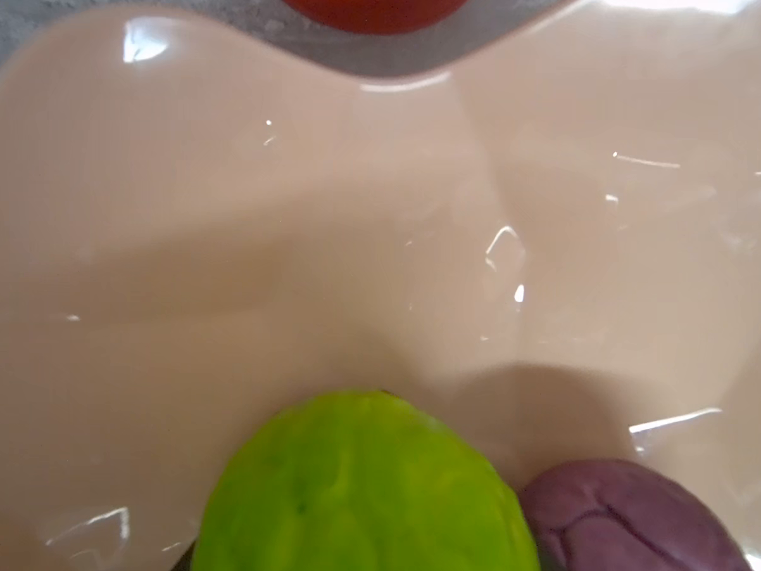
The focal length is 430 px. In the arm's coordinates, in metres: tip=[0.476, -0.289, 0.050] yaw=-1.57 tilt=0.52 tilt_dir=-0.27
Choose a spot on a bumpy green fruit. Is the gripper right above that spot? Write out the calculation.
Bumpy green fruit: pixel (358, 543)
Where the gripper would land: (340, 494)
Error right in the image ≈ -0.005 m (measured parallel to the ground, though from here the point appears right of the landing spot)
Error up in the image ≈ 0.017 m (measured parallel to the ground, though from here the point appears below the landing spot)
Image right, in the arm's axes = (cos(yaw), sin(yaw)) = (cos(-1.57), sin(-1.57)) = (0.001, -1.000)
Image up, in the arm's axes = (-sin(yaw), cos(yaw)) = (1.000, 0.001)
Move = error right × image right + error up × image up = -0.005 × (0.001, -1.000) + 0.017 × (1.000, 0.001) = (0.017, 0.005) m
New position = tip + move = (0.476, -0.289) + (0.017, 0.005) = (0.493, -0.284) m
Length of the move = √(0.017² + 0.005²) = 0.018 m
Lined up (within 0.02 m)? 0.018 < 0.02, so yes
